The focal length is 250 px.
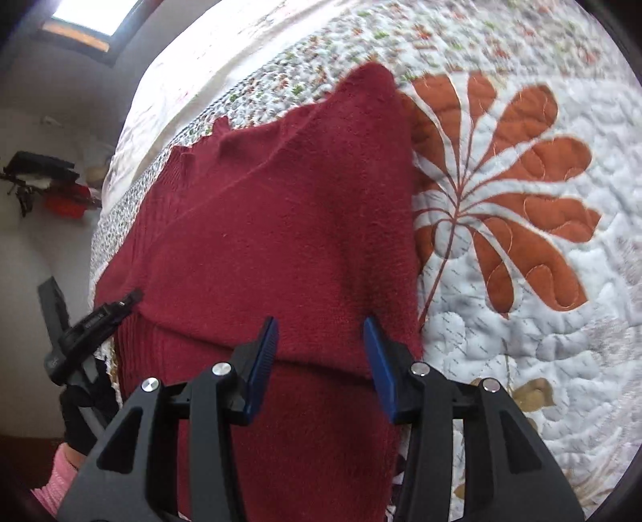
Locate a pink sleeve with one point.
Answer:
(52, 477)

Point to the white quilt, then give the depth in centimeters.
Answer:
(501,200), 9.0 centimeters

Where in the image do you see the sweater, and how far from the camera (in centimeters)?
(281,224), 16.8 centimeters

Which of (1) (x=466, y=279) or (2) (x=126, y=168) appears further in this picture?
(2) (x=126, y=168)

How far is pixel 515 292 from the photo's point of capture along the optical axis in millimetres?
87

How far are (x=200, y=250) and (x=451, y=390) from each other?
0.752 ft

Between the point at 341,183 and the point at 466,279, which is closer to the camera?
the point at 466,279

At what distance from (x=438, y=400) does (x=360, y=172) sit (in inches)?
4.21

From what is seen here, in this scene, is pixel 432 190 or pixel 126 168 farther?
pixel 126 168

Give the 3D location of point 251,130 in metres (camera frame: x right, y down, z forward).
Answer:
(-0.067, -0.127, 0.203)

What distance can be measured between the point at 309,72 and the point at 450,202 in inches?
7.16

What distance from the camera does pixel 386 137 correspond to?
110mm

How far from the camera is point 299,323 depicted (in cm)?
14.9

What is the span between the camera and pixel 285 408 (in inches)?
5.68

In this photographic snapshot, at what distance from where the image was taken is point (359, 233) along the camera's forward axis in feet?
0.40

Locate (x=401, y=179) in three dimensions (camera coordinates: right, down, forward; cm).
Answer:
(3.9, -4.1, 11.1)

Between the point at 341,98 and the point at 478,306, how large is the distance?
133 millimetres

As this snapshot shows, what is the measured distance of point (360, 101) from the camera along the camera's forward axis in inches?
4.46

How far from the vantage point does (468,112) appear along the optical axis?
0.10m

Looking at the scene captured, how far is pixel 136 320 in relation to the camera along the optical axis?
0.881 feet
